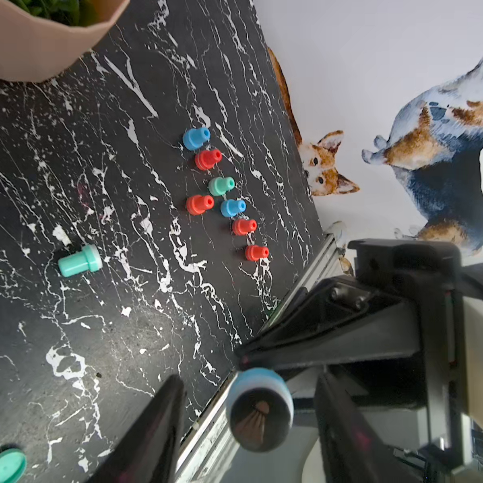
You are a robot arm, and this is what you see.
1. When passing the blue stamp located at <260, 411> over to the teal cap located at <3, 465>, does the object travel leftward in the photo?
A) yes
B) no
A
2. Scanning the camera image from right to left, does the teal cap located at <3, 465> show up later than the gripper?
A) no
B) yes
B
3. If this were one lens of a stereo pair, which would show the larger disparity between left and right images: the blue stamp located at <260, 411> or the teal cap located at <3, 465>?
A) the teal cap
B) the blue stamp
B
